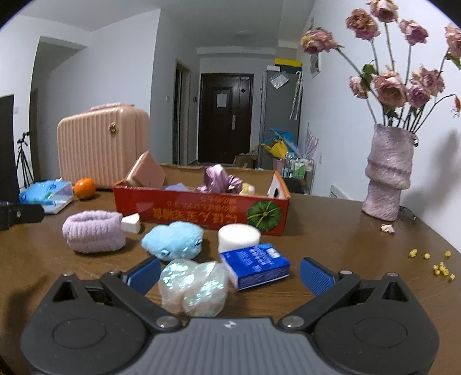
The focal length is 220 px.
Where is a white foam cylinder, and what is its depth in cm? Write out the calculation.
Position in the image: (238, 236)
Edges: (218, 240), (259, 231)
Apparent span = sqrt((259 - 218)^2 + (240 - 231)^2) = 42 px
Real span: about 6.3 cm
Distance from the camera = focal length * real span / apparent span = 220 * 6.3 / 42 = 33.0 cm
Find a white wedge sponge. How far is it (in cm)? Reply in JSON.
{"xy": [131, 225], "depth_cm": 34.8}
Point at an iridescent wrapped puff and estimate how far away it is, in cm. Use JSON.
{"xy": [194, 286], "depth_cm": 17.9}
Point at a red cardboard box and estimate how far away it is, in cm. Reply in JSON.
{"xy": [202, 213], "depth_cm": 37.1}
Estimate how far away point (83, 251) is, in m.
0.270
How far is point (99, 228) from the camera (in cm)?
27.1
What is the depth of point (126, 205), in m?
0.382
